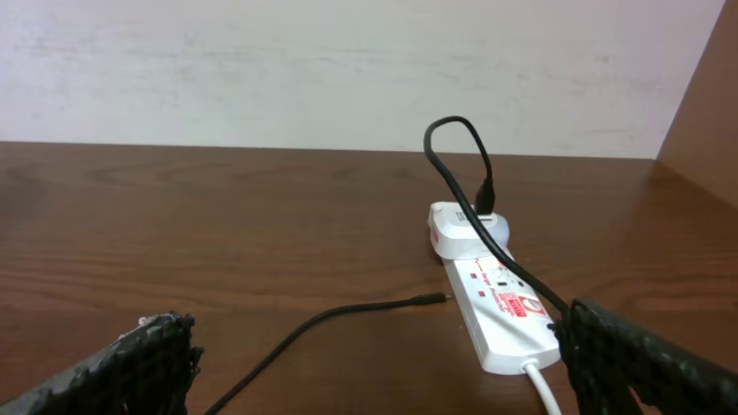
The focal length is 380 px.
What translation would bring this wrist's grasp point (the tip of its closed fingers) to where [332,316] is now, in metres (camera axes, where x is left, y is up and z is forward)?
(0.027, -0.058, 0.219)

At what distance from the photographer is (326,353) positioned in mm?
282

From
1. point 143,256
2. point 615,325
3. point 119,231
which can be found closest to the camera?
point 615,325

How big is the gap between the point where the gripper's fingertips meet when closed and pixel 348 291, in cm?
24.9

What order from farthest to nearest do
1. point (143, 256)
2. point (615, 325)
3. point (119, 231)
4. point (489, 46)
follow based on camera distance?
point (489, 46), point (119, 231), point (143, 256), point (615, 325)

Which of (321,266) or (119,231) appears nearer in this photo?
(321,266)

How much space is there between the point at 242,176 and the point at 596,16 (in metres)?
0.55

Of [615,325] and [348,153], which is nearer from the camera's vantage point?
[615,325]

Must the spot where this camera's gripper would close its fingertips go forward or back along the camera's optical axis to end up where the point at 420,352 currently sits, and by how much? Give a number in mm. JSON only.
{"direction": "forward", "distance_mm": 192}

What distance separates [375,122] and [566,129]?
31.7cm

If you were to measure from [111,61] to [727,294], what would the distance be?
78.5 cm

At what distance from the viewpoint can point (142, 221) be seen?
0.41m

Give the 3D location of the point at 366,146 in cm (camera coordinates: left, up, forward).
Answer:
(-0.1, 9.6, 61.1)

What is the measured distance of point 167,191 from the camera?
473 millimetres

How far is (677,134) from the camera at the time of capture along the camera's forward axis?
0.61 metres

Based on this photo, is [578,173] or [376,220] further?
[578,173]

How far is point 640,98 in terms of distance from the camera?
59.2cm

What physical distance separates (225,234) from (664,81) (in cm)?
68.3

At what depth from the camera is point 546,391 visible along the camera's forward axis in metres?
0.25

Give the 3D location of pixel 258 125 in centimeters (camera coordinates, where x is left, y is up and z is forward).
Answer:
(16.6, 12.6, 58.2)

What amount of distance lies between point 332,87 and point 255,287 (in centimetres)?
34.1

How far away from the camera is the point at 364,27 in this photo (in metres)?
0.52

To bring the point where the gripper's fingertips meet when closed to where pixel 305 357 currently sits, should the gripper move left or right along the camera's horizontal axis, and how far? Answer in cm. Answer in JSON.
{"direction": "left", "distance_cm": 4.5}

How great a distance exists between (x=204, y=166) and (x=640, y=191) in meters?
0.63

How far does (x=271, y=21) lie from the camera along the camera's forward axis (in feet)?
1.68

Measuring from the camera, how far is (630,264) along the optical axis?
15.36 inches

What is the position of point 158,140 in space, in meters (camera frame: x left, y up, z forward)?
(0.326, 0.104, 0.587)
